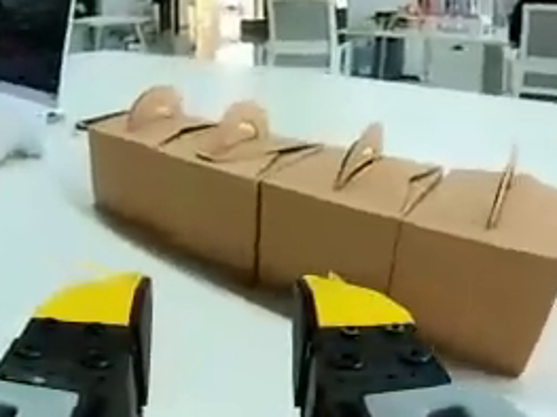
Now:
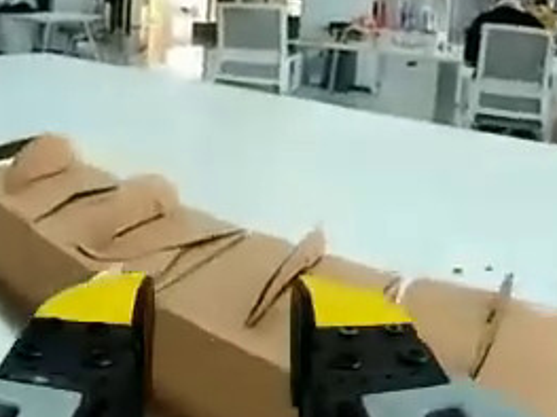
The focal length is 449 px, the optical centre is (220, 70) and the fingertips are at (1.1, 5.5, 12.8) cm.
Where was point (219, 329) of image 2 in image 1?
[314, 194]
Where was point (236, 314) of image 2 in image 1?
[325, 186]
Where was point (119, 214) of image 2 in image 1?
[227, 133]
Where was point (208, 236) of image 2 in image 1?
[296, 145]
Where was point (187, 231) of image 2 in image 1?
[280, 144]
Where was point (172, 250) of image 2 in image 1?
[271, 154]
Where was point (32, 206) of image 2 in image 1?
[153, 137]
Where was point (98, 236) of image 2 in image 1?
[213, 147]
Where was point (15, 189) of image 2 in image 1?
[135, 127]
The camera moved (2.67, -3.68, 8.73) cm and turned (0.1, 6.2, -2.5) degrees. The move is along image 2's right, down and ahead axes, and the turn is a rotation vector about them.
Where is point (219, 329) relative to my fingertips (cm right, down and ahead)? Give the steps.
Match in image 1: (314, 194)
Lens distortion: too large to triangulate
Estimated depth ≈ 16.9 cm
Right of the camera ≈ -0.1 cm
Down from the camera ≈ 11.1 cm
Offset = (right, down, depth) - fingertips = (-0.1, 11.1, 16.9) - (1.1, 5.5, 12.8) = (-1.2, 5.6, 4.1) cm
Is that point where the fingertips would close? no
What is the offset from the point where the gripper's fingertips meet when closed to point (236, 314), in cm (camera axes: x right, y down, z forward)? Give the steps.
Match in image 1: (325, 186)
Lens distortion: too large to triangulate
Estimated depth ≈ 17.9 cm
Right of the camera ≈ 0.7 cm
Down from the camera ≈ 10.9 cm
Offset = (right, down, depth) - fingertips = (0.7, 10.9, 17.9) - (1.1, 5.5, 12.8) = (-0.4, 5.4, 5.1) cm
Is that point where the fingertips would close? no
